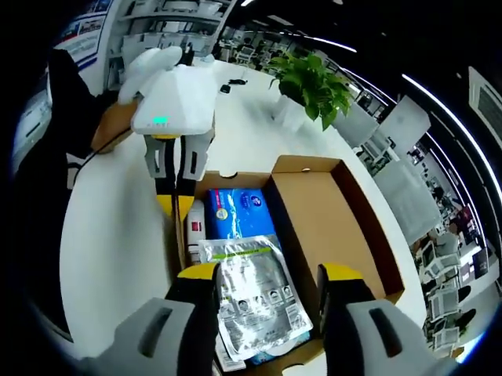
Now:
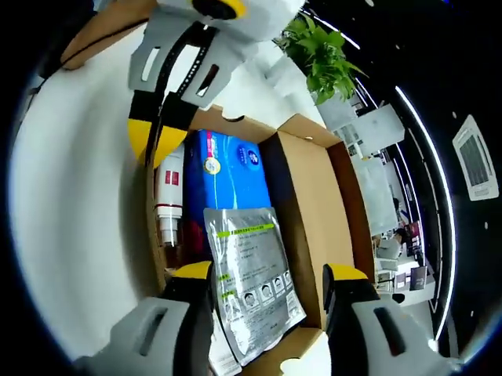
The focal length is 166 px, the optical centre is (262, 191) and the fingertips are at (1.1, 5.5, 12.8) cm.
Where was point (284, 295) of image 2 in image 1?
[283, 306]
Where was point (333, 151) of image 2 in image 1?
[336, 172]
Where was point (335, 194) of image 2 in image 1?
[343, 211]
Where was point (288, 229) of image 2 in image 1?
[292, 252]
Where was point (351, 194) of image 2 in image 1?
[360, 206]
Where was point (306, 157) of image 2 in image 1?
[304, 187]
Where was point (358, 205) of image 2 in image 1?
[371, 215]
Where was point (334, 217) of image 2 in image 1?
[343, 232]
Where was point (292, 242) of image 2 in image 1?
[293, 261]
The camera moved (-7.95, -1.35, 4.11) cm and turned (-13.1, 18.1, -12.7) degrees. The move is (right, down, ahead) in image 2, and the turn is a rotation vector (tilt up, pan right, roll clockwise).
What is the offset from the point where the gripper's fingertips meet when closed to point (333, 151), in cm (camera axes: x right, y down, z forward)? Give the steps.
Same point in image 1: (336, 172)
Lens distortion: small
With the camera's turn undone = (336, 172) rotated by (13.1, -18.1, 12.7) degrees = (287, 146)
Parallax in x = 287 - 333 = -46 px
Pixels from centre = 287 - 262 = 25 px
Depth = (focal length · move right - pixels from centre · move ahead) / parallax = (166 · (-7.95) - 25 · 4.11) / (-46) = (-1319.7 - 102.75) / (-46) = -1422.45 / (-46) = 30.9 cm
Right of the camera ≈ 14.5 cm
Down from the camera ≈ -8.1 cm
Offset = (right, down, depth) - fingertips = (14.5, -8.1, 30.9) - (1.1, 5.5, 12.8) = (13.4, -13.6, 18.1) cm
Would closing now pinch that exact spot? no
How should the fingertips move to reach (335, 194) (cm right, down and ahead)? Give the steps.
Same point in image 1: (343, 211)
Lens distortion: small
With the camera's turn undone = (343, 211) rotated by (13.1, -18.1, 12.7) degrees = (283, 183)
Parallax in x = 283 - 335 = -52 px
Pixels from centre = 283 - 262 = 21 px
Depth = (focal length · move right - pixels from centre · move ahead) / parallax = (166 · (-7.95) - 21 · 4.11) / (-52) = (-1319.7 - 86.31) / (-52) = -1406.01 / (-52) = 27.0 cm
Right of the camera ≈ 12.8 cm
Down from the camera ≈ 0.6 cm
Offset = (right, down, depth) - fingertips = (12.8, 0.6, 27.0) - (1.1, 5.5, 12.8) = (11.7, -4.9, 14.2) cm
Would closing now pinch that exact spot? no
